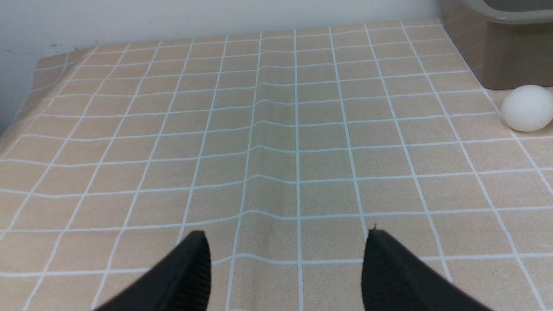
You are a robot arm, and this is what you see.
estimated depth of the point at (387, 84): 427 mm.
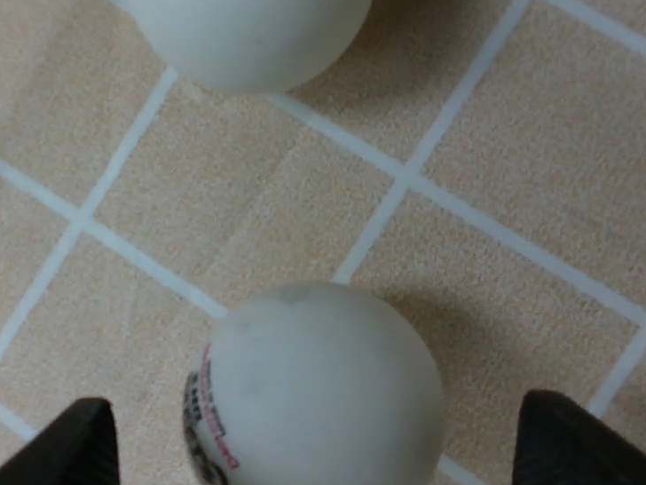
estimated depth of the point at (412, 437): 111 mm.
